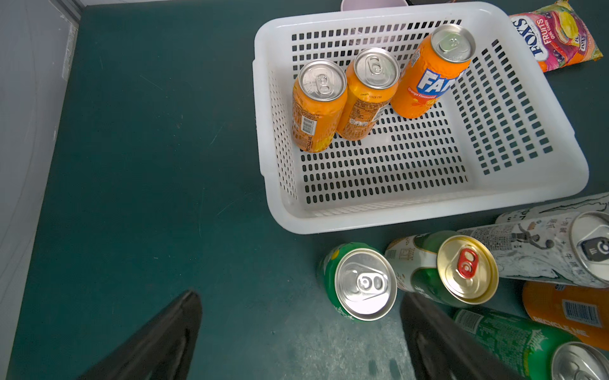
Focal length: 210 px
the green can at (x=356, y=275) is the destination; in depth from the camera, the candy bag at (x=553, y=29) goes closer
Relative to the gold-topped can at (x=442, y=264), the candy bag at (x=553, y=29) is, in the camera's directions, 315 millimetres to the right, 320 millimetres up and 181 millimetres forward.
Sliding the white perforated basket at (x=489, y=152) over to the candy bag at (x=553, y=29) would move it in the image in this vertical direction: up.
the green can at (x=356, y=275) is the destination; in depth from the camera, the white perforated basket at (x=489, y=152) goes closer
Horizontally in the image, the candy bag at (x=553, y=29) is, relative to the green can at (x=356, y=275), to the right.
